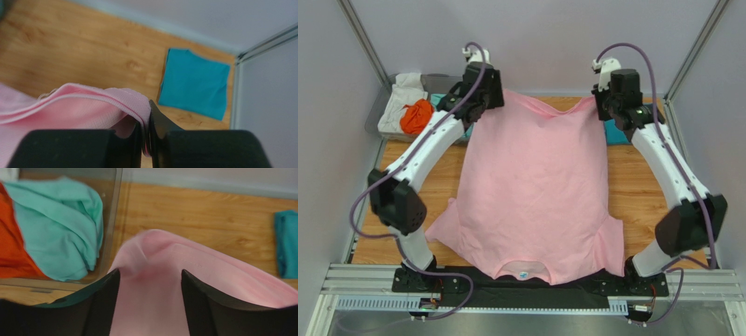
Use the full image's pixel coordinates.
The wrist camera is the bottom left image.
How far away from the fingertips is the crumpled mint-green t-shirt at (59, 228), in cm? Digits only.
28.9
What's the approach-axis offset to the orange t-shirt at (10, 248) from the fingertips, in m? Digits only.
0.120
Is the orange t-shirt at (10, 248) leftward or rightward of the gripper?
left
